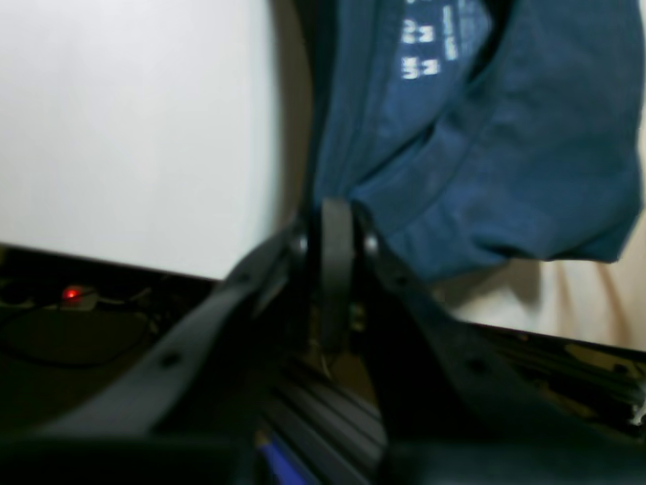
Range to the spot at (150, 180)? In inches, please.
4.7 in from the camera.
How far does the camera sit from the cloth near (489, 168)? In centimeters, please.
That's 16.7 cm.
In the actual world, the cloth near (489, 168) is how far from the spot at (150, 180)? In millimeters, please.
That's roughly 141 mm.
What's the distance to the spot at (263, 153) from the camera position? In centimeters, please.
Estimated at 13.9 cm.
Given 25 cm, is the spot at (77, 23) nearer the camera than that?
yes
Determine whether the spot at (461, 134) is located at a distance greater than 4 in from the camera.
yes
